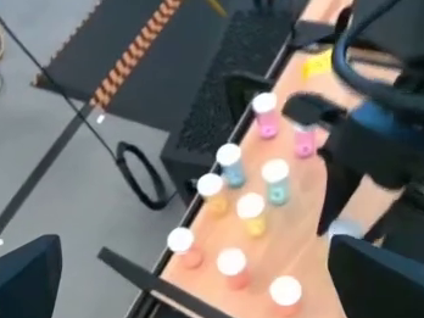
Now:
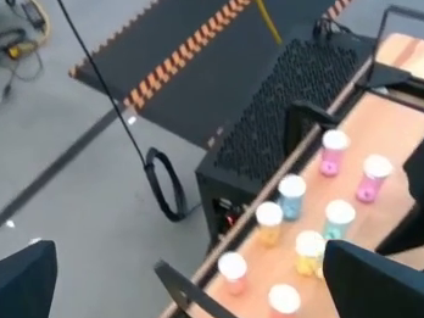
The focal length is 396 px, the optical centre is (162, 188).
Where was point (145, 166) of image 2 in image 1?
[117, 161]
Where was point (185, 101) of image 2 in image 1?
[149, 90]
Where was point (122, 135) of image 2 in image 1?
[90, 136]
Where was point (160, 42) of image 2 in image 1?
[114, 36]
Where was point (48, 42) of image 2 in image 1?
[4, 56]
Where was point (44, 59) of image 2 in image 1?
[4, 73]
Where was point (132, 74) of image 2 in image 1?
[93, 74]
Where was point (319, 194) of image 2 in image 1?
[260, 157]
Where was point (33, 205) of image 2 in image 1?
[18, 219]
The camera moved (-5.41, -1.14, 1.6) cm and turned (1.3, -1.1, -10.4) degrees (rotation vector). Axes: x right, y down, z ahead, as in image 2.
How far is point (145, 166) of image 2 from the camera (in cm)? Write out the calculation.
Match in image 1: (117, 161)
Lens distortion: small
Corrected for the turn = (117, 161) rotated by (-1.3, 1.1, 10.4) degrees = (129, 163)
Parallax in x = 129 - 145 = -16 px
Pixels from centre = 129 - 162 = -33 px
Depth = (focal length · move right - pixels from centre · move ahead) / parallax = (396 · (-5.41) - (-33) · 1.6) / (-16) = (-2142.36 - (-52.8)) / (-16) = -2089.56 / (-16) = 130.6 cm
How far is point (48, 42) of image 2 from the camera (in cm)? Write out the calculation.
Match in image 1: (4, 56)
Lens distortion: small
Corrected for the turn = (4, 56) rotated by (-1.3, 1.1, 10.4) degrees = (39, 42)
Parallax in x = 39 - 48 = -9 px, too small to triangulate
Depth ≈ 246.3 cm
